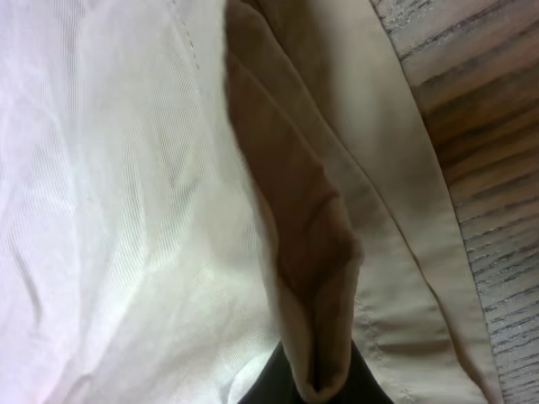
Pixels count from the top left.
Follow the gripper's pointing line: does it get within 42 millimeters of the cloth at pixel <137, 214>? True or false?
false
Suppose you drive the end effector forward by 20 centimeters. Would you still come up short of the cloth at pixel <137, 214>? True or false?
false
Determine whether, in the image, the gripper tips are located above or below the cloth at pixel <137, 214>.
below
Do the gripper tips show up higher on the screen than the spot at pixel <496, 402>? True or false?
true
